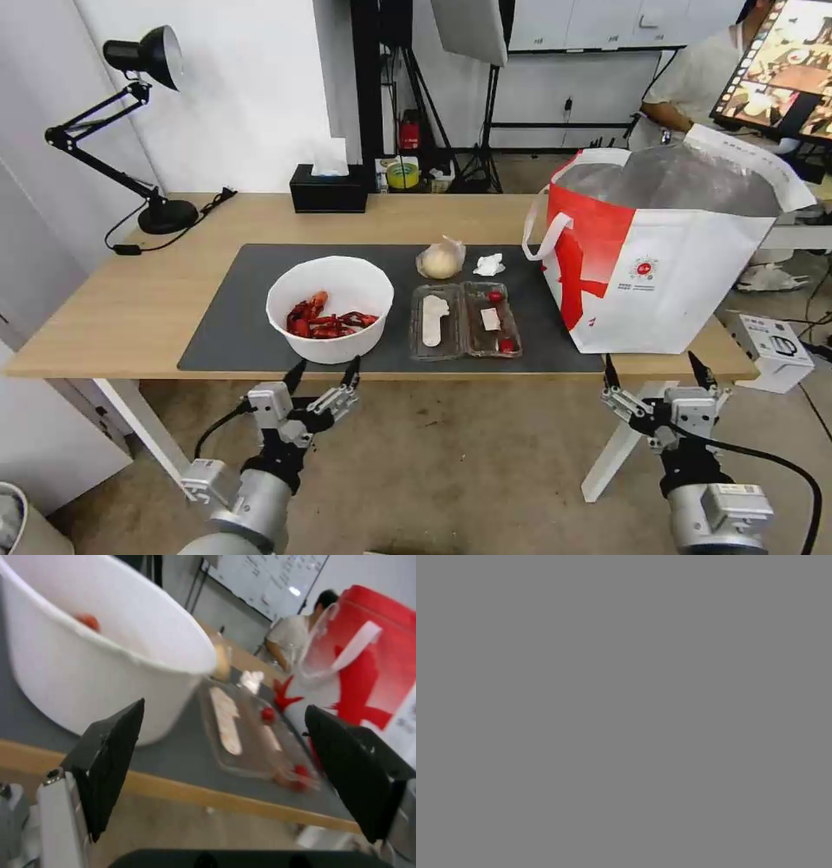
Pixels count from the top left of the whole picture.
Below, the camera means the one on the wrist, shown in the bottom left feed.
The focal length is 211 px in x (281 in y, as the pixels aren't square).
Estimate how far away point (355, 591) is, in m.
0.394
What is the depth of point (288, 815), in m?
0.333
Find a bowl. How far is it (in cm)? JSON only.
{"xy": [99, 651], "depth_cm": 16.8}
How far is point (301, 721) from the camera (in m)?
0.534
